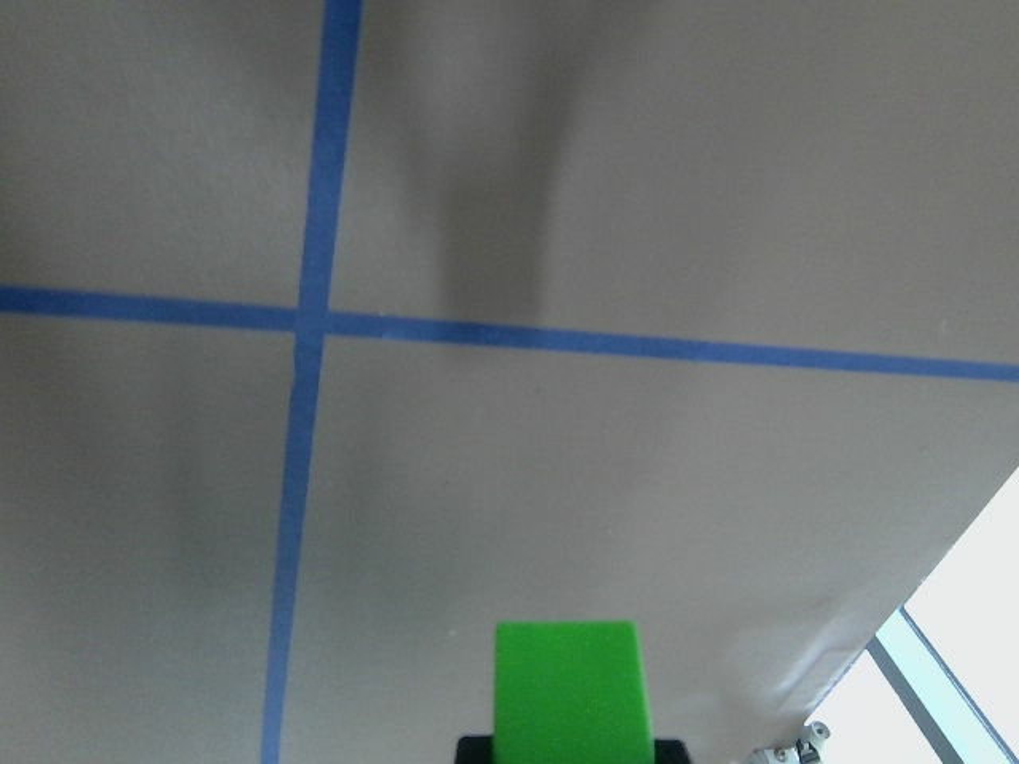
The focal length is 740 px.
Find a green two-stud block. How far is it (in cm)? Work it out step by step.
Location: (566, 685)
Opposite edges: (495, 692), (645, 692)
Apparent span = 645 - 495 = 150 px
True span ≈ 3.1 cm
Depth = focal length × true span / apparent span = 740 × 3.1 / 150 = 15.3 cm
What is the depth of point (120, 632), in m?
0.333
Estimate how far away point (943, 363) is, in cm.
35.5
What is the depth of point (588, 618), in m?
0.420
